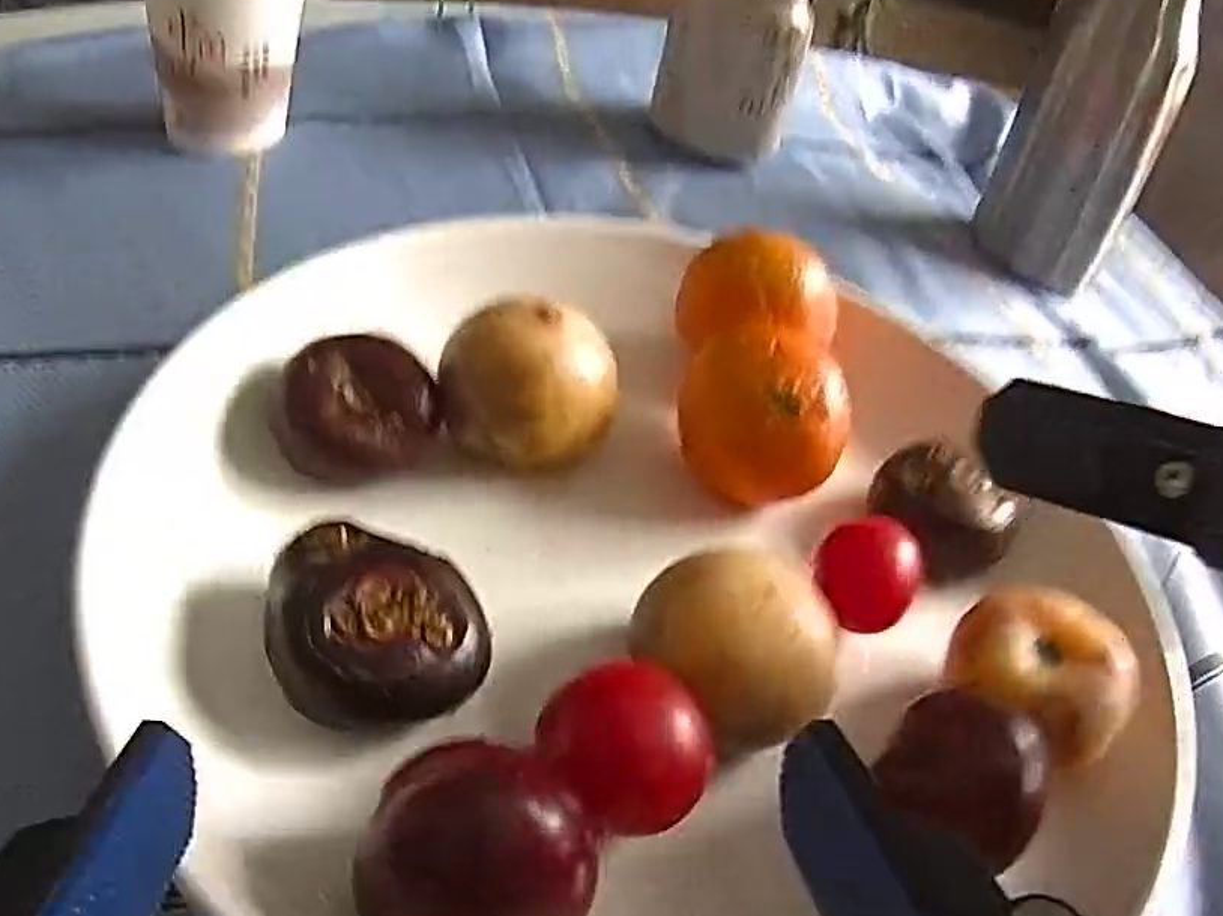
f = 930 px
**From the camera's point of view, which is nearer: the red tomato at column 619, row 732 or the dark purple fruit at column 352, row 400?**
The red tomato

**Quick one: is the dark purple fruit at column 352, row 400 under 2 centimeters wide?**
No

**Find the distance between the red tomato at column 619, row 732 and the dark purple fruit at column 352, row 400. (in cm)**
10.6 centimeters

